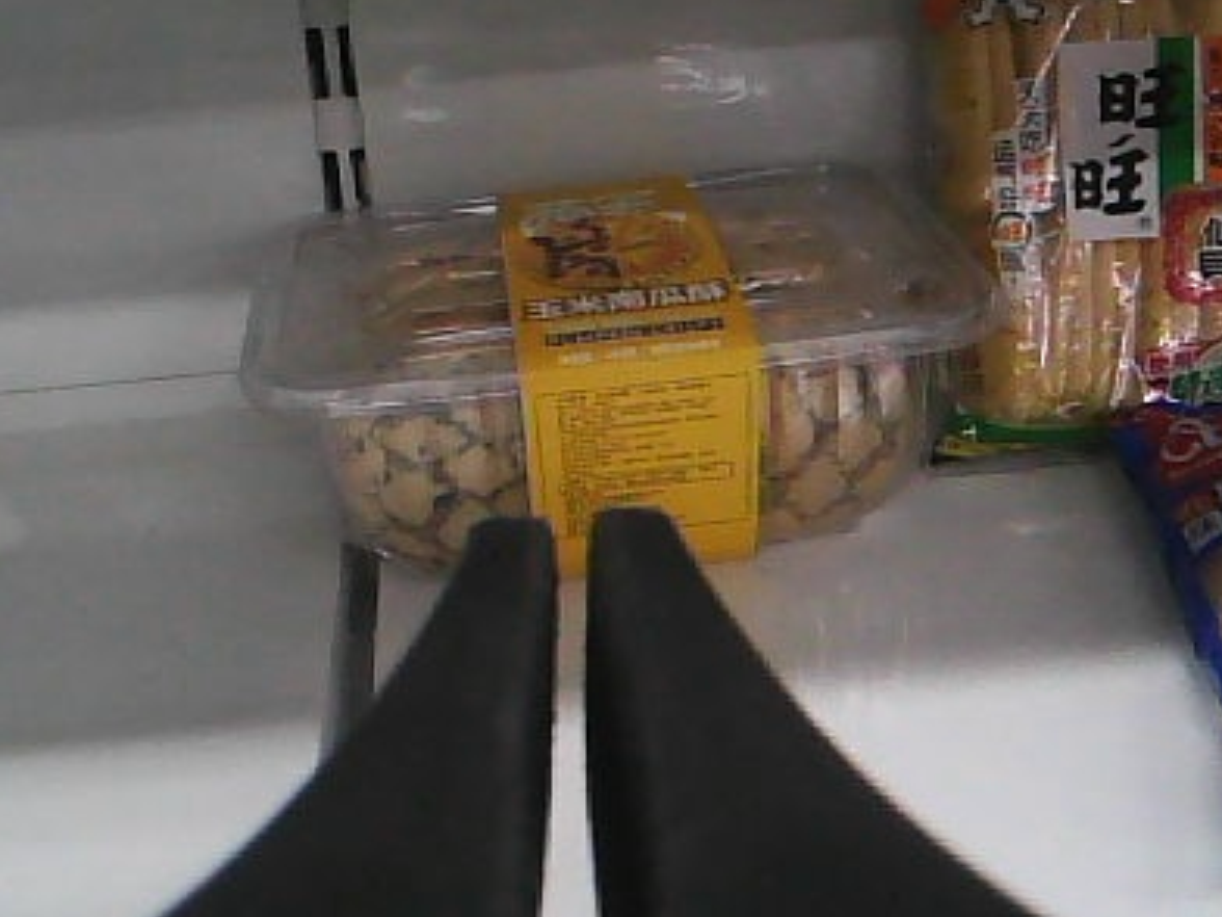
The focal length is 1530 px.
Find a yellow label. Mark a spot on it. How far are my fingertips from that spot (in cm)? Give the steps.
Where the fingertips would meet: at (563, 631), depth ≈ 12.0 cm
Yellow label: at (634, 325), depth ≈ 47.3 cm
Forward = object depth − fingertip depth = 47.3 − 12.0 = 35.3 cm
Right of the fingertips ≈ 2.2 cm
Down from the fingertips ≈ -0.6 cm
Total distance = √(forward² + right² + down²) = √(35.3² + 2.2² + (-0.6)²) = 35.4 cm
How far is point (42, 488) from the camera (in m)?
0.600
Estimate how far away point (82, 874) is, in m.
0.411
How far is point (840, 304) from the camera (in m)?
0.490
